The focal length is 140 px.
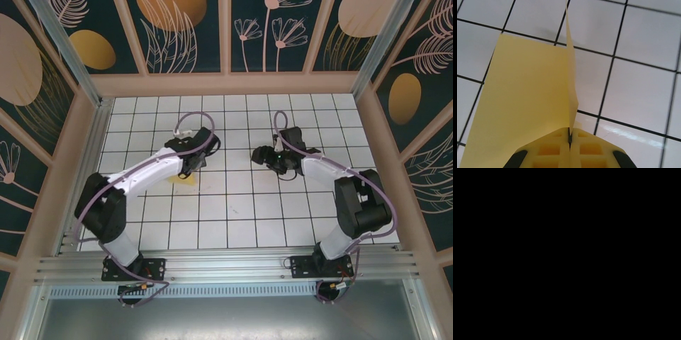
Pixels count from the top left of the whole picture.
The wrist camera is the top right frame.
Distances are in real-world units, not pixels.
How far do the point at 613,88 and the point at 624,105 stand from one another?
0.03m

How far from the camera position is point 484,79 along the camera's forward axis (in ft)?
0.77

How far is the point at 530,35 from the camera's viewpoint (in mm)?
243

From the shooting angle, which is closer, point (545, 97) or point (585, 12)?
point (545, 97)

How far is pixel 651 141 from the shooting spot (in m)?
0.20

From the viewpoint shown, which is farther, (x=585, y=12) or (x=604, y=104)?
(x=585, y=12)

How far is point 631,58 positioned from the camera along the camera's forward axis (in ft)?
0.73

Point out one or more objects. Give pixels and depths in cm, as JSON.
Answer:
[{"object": "white table tiles", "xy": [639, 88], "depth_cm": 21.5}, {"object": "thin pale-yellow square paper sheet", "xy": [523, 105], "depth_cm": 22.1}]

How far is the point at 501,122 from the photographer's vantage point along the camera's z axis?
8.60 inches

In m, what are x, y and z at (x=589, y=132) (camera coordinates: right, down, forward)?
(0.032, 0.071, 0.208)

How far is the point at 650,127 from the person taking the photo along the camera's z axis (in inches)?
8.02

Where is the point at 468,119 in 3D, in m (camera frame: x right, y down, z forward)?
(-0.163, 0.056, 0.224)

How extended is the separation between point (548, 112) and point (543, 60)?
3.35 inches

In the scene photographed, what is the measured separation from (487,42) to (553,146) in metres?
0.24

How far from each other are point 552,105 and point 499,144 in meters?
0.10

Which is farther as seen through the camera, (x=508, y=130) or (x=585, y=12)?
(x=585, y=12)

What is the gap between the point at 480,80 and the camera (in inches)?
9.22

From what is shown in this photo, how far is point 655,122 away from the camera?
0.20 metres
